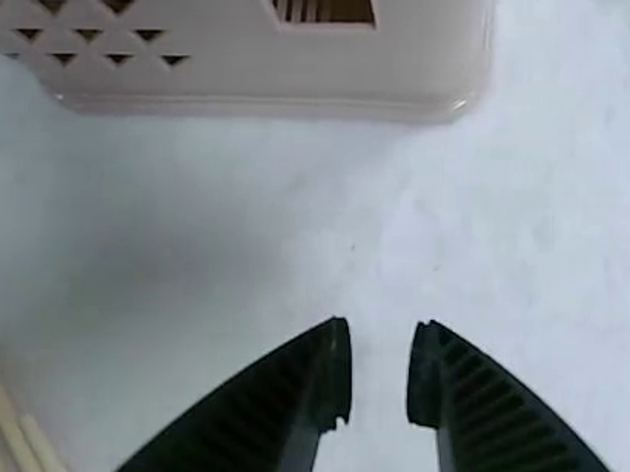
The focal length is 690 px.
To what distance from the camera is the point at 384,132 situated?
0.701ft

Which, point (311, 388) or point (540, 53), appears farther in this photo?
point (540, 53)

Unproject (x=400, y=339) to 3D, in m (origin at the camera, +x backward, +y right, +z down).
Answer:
(-0.201, 0.025, 0.030)

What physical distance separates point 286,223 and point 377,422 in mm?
66

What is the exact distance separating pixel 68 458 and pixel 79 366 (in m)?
0.027

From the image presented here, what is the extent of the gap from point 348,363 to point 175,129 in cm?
12.0

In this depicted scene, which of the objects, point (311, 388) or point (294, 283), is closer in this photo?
point (311, 388)

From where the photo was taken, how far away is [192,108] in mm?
227

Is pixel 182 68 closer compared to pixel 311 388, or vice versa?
pixel 311 388

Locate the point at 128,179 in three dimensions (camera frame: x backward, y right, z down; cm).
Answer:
(-22.8, -5.8, -1.8)

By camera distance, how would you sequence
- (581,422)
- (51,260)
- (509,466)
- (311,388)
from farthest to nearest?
1. (51,260)
2. (581,422)
3. (311,388)
4. (509,466)

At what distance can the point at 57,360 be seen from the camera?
0.221 m

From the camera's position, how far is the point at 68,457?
0.214m

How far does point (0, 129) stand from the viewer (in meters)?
0.240

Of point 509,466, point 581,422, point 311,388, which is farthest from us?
point 581,422

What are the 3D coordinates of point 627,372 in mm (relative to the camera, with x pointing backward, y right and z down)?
(-186, 88, 38)

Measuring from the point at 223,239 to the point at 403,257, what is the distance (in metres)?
0.056

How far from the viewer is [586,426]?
0.611 feet

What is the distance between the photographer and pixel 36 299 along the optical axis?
22.6 cm

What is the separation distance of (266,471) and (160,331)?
0.128m

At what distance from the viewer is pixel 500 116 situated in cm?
20.7

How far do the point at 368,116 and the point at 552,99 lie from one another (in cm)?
5.6

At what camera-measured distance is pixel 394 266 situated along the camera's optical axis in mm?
205
